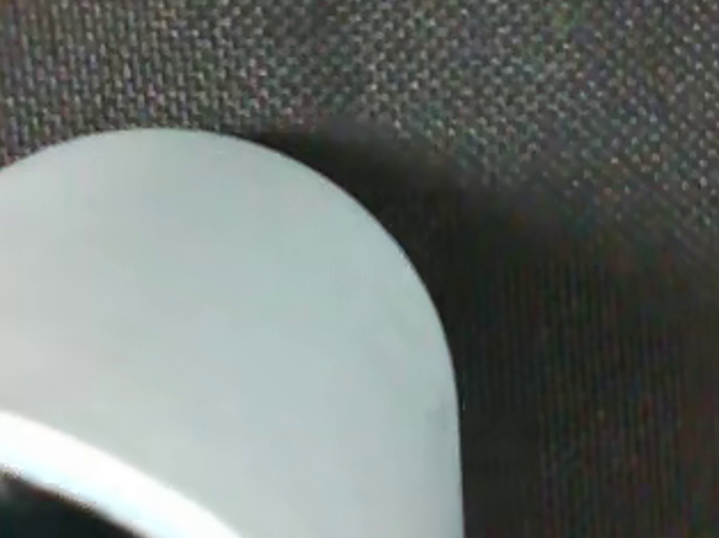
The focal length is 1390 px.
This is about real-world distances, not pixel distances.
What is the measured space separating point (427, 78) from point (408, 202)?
0.054 feet

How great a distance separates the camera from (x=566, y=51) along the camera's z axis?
0.185 m

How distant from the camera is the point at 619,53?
18.6 cm

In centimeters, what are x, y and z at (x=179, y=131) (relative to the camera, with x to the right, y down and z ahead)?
(-2.3, -1.7, 17.6)

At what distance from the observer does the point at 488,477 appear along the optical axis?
193 mm

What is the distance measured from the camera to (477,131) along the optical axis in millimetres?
186

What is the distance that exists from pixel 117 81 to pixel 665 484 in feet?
0.305

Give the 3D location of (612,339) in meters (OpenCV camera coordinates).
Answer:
(0.035, 0.010, 0.192)

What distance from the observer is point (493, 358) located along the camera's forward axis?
0.190 m

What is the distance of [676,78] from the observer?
187mm

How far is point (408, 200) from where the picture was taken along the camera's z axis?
0.608ft

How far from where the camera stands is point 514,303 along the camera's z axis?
0.622 ft

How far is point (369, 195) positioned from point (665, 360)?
0.155 feet

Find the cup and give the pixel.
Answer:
[184,344]

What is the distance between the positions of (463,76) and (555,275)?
30 mm
